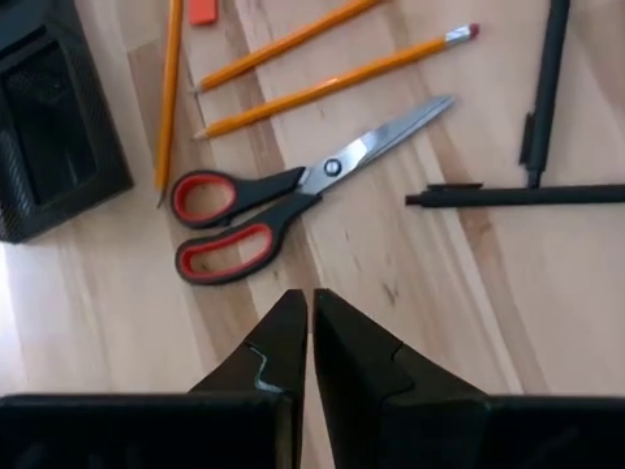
Question: If we only count the gripper's forward direction, how far is the scissors located at [293, 206] from the fingertips, in metres?
Answer: 0.151

Question: How far left or right of the fingertips is the scissors located at [293, 206], in metres? Use signs: + is left.
Answer: 0.001

